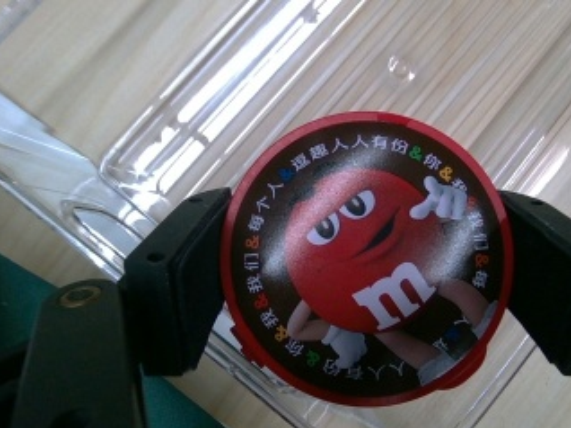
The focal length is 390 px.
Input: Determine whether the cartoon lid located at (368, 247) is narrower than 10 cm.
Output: Yes
